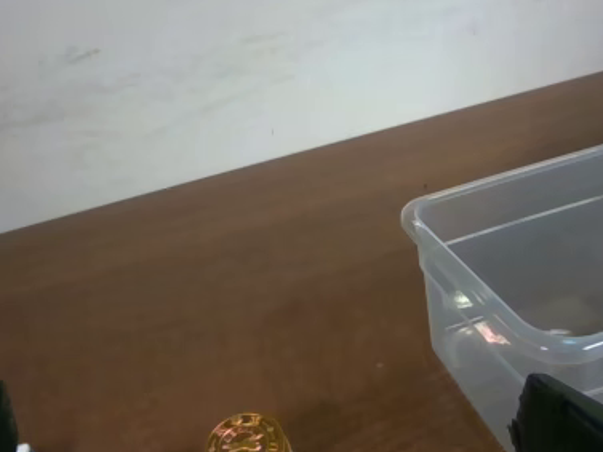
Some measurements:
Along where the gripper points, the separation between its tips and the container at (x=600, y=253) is 0.225 m.
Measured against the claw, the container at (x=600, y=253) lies right.
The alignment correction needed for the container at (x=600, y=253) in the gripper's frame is 0.216 m right and 0.095 m down.
